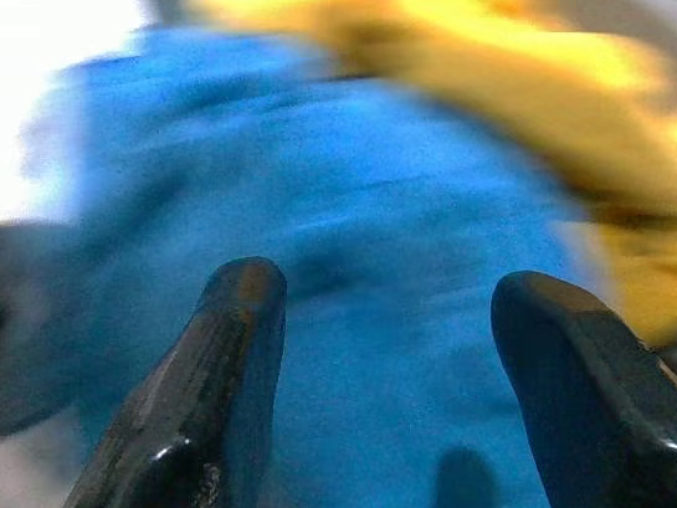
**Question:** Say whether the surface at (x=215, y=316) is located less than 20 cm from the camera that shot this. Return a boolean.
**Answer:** True

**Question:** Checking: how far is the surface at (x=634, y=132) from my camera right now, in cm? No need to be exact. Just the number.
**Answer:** 17

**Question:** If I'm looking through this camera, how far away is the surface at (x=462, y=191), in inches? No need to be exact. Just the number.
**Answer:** 6

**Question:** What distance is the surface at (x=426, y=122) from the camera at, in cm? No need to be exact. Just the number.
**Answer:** 16

